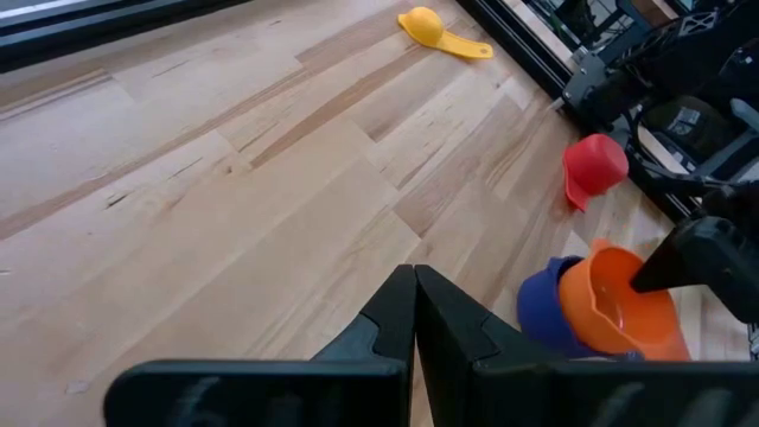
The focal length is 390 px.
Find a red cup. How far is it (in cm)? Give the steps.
Pixel: (594, 158)
Edge pixels: (565, 187), (618, 144)
Span in the image = √((618 - 565)² + (187 - 144)²) = 68 px
True span ≈ 9.1 cm
Depth = focal length · true span / span in the image = 390 · 9.1 / 68 = 52.2 cm
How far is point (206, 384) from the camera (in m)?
0.035
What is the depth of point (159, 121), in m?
0.273
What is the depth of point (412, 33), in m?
0.469
